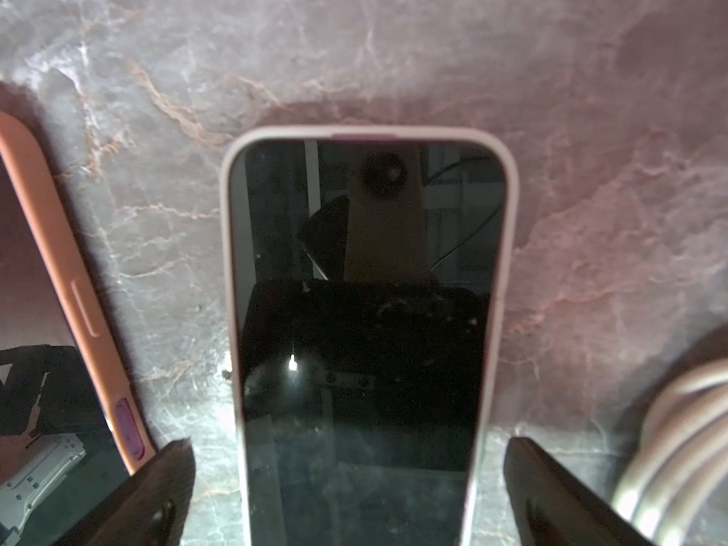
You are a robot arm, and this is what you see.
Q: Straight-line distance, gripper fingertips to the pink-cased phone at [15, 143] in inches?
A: about 4.9 inches
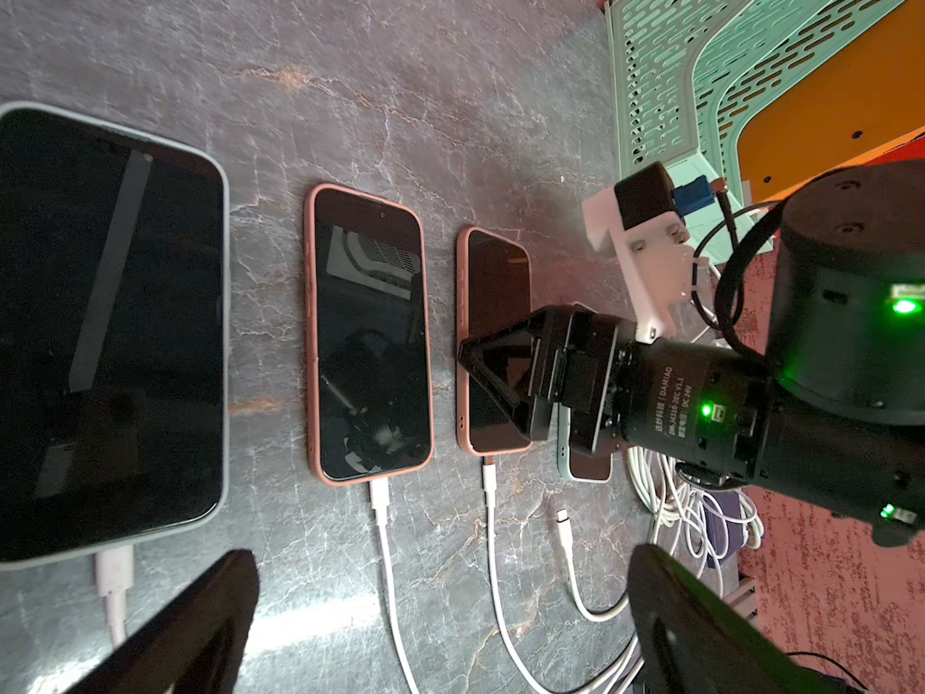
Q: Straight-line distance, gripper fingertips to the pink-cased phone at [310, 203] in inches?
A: about 7.0 inches
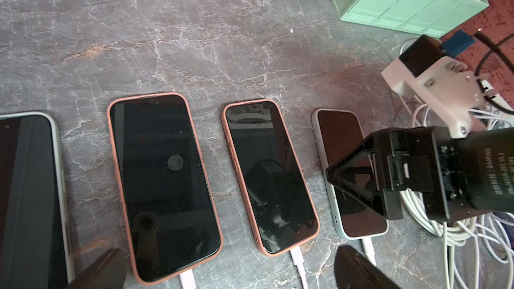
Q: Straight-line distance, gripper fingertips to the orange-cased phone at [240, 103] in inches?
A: about 6.9 inches
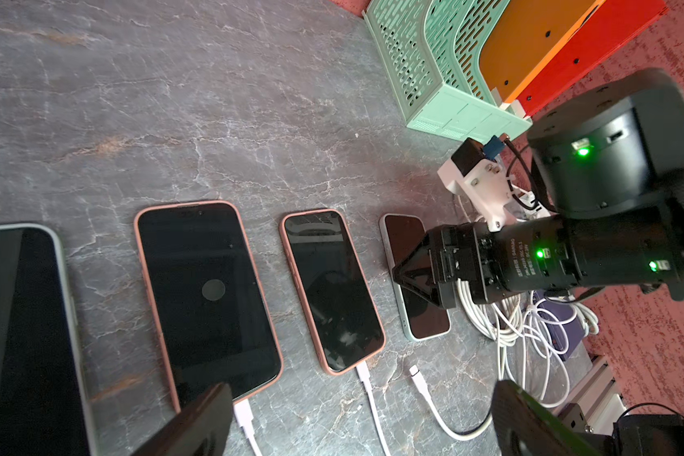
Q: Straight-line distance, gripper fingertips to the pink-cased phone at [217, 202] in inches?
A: about 8.2 inches
